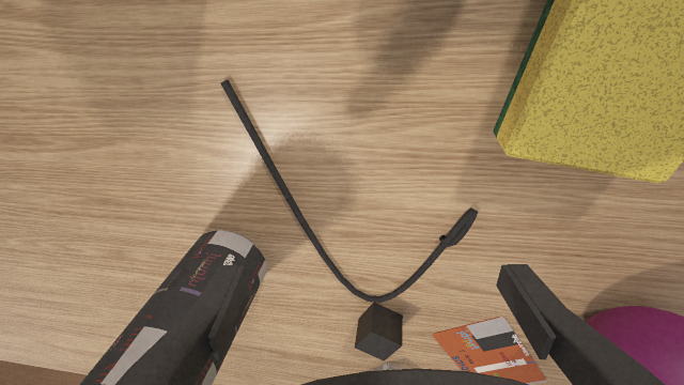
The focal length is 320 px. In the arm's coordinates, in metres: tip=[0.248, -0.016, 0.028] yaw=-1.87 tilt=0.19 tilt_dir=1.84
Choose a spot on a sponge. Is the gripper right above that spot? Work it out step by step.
Sponge: pixel (601, 89)
Going straight down, the gripper lands at: (382, 183)
Gap right in the image ≈ 0.076 m
Gap up in the image ≈ 0.061 m
Image right, in the arm's axes = (cos(yaw), sin(yaw)) = (cos(-1.87), sin(-1.87)) = (-0.295, -0.956)
Image up, in the arm's axes = (-sin(yaw), cos(yaw)) = (0.956, -0.295)
Move = gap right × image right + gap up × image up = 0.076 × (-0.295, -0.956) + 0.061 × (0.956, -0.295) = (0.036, -0.091) m
New position = tip + move = (0.248, -0.016) + (0.036, -0.091) = (0.284, -0.107) m
Distance to move = √(0.036² + (-0.091)²) = 0.098 m
Lined up (within 0.02 m)? 0.098 ≥ 0.02, so no
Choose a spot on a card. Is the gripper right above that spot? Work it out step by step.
Card: pixel (490, 351)
Going straight down, the gripper lands at: (382, 183)
Gap right in the image ≈ 0.088 m
Gap up in the image ≈ -0.139 m
Image right, in the arm's axes = (cos(yaw), sin(yaw)) = (cos(-1.87), sin(-1.87)) = (-0.295, -0.956)
Image up, in the arm's axes = (-sin(yaw), cos(yaw)) = (0.956, -0.295)
Move = gap right × image right + gap up × image up = 0.088 × (-0.295, -0.956) + (-0.139) × (0.956, -0.295) = (-0.159, -0.043) m
New position = tip + move = (0.248, -0.016) + (-0.159, -0.043) = (0.089, -0.059) m
Distance to move = √((-0.159)² + (-0.043)²) = 0.165 m
Lined up (within 0.02 m)? 0.165 ≥ 0.02, so no
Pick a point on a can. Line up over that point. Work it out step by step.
Can: pixel (180, 302)
Going straight down, the gripper lands at: (382, 183)
Gap right in the image ≈ -0.099 m
Gap up in the image ≈ -0.043 m
Image right, in the arm's axes = (cos(yaw), sin(yaw)) = (cos(-1.87), sin(-1.87)) = (-0.295, -0.956)
Image up, in the arm's axes = (-sin(yaw), cos(yaw)) = (0.956, -0.295)
Move = gap right × image right + gap up × image up = -0.099 × (-0.295, -0.956) + (-0.043) × (0.956, -0.295) = (-0.012, 0.107) m
New position = tip + move = (0.248, -0.016) + (-0.012, 0.107) = (0.236, 0.091) m
Distance to move = √((-0.012)² + 0.107²) = 0.108 m
Lined up already (within 0.02 m)? 0.108 ≥ 0.02, so no
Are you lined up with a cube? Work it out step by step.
Cube: pixel (379, 332)
Going straight down, the gripper lands at: (382, 183)
Gap right in the image ≈ 0.005 m
Gap up in the image ≈ -0.104 m
Image right, in the arm's axes = (cos(yaw), sin(yaw)) = (cos(-1.87), sin(-1.87)) = (-0.295, -0.956)
Image up, in the arm's axes = (-sin(yaw), cos(yaw)) = (0.956, -0.295)
Move = gap right × image right + gap up × image up = 0.005 × (-0.295, -0.956) + (-0.104) × (0.956, -0.295) = (-0.101, 0.026) m
New position = tip + move = (0.248, -0.016) + (-0.101, 0.026) = (0.147, 0.010) m
Distance to move = √((-0.101)² + 0.026²) = 0.104 m
Lined up (within 0.02 m)? 0.104 ≥ 0.02, so no
